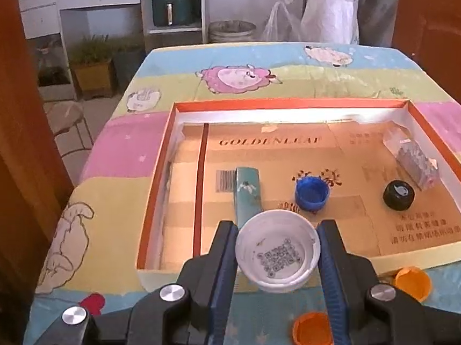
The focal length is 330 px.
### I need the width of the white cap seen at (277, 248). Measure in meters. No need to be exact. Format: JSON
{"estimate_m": 0.03}

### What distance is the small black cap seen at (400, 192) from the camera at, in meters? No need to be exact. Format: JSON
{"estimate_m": 0.29}

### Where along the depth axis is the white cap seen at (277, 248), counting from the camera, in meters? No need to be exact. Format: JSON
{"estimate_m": 0.11}

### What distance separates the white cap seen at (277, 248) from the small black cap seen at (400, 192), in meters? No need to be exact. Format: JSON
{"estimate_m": 0.21}

